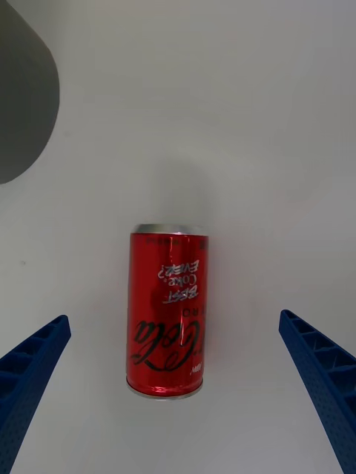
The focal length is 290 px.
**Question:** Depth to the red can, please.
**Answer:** about 0.172 m

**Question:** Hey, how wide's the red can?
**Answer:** about 0.048 m

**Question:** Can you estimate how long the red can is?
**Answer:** about 0.102 m

